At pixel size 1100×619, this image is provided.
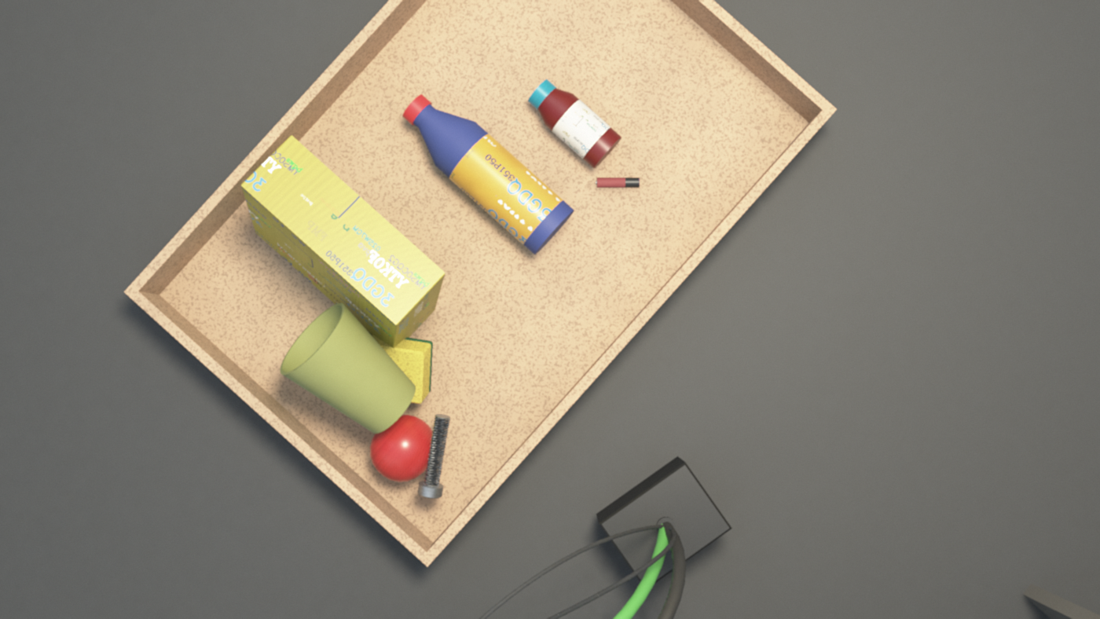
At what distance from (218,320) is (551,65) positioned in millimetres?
433

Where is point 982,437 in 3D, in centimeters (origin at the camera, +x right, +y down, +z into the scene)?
(44.4, 13.2, 140.0)

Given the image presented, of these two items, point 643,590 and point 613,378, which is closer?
point 643,590

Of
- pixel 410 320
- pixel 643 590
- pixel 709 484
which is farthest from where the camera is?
pixel 709 484

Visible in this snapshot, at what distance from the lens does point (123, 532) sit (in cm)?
139.8

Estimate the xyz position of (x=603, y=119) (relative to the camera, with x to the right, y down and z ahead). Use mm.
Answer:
(56, -197, 1411)

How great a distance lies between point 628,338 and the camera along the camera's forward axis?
4.363 ft

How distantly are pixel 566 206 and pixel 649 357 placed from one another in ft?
0.591

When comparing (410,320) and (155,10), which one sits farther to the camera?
(155,10)

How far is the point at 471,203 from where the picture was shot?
1.408 m

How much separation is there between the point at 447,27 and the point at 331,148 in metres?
0.174

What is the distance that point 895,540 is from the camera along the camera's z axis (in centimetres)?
139.6

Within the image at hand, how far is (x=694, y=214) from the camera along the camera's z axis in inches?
55.38

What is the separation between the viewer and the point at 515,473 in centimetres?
140.0

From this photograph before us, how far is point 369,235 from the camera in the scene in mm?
1232

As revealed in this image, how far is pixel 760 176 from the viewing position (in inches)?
55.44

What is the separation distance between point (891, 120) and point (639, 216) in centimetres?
28.0
